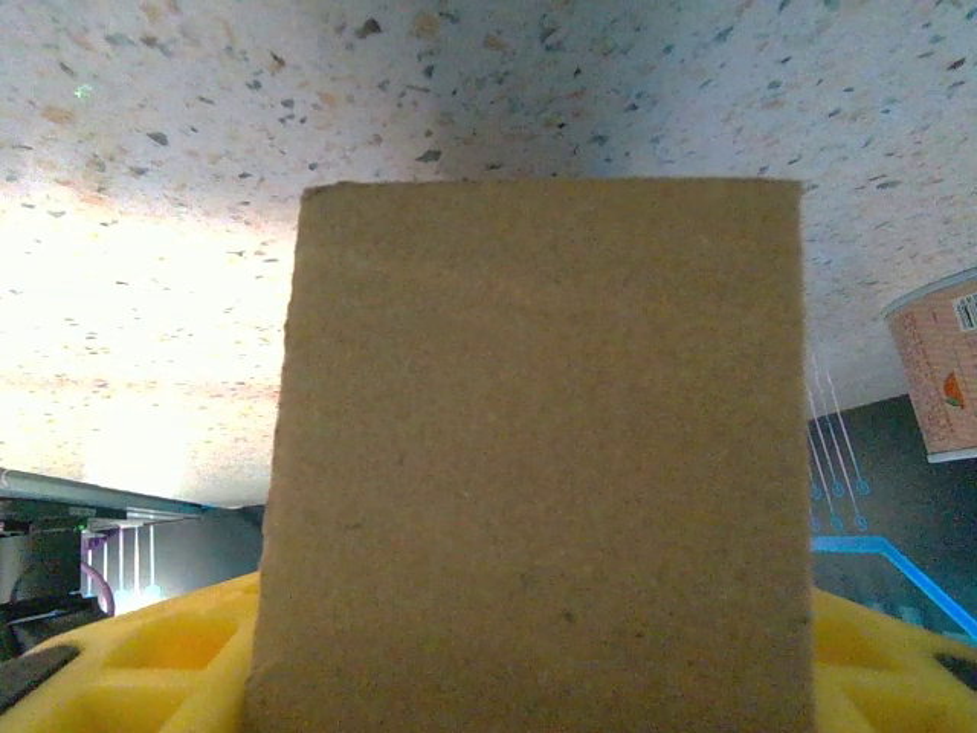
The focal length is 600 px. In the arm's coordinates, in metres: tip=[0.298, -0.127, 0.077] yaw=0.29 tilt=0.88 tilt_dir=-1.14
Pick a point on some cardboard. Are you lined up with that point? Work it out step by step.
Cardboard: pixel (538, 518)
Going straight down, the gripper lands at: (432, 192)
Error right in the image ≈ 0.006 m
Error up in the image ≈ 0.042 m (as if seen from straight overhead; perspective puts the point's pixel below the landing spot)
Image right, in the arm's axes = (cos(yaw), sin(yaw)) = (cos(0.29), sin(0.29)) = (0.958, 0.286)
Image up, in the arm's axes = (-sin(yaw), cos(yaw)) = (-0.286, 0.958)
Move = error right × image right + error up × image up = 0.006 × (0.958, 0.286) + 0.042 × (-0.286, 0.958) = (-0.006, 0.042) m
Goal = tip + move = (0.298, -0.127) + (-0.006, 0.042) = (0.292, -0.085) m
Length of the move = √((-0.006)² + 0.042²) = 0.042 m
Lined up (within 0.02 m)? 0.042 ≥ 0.02, so no
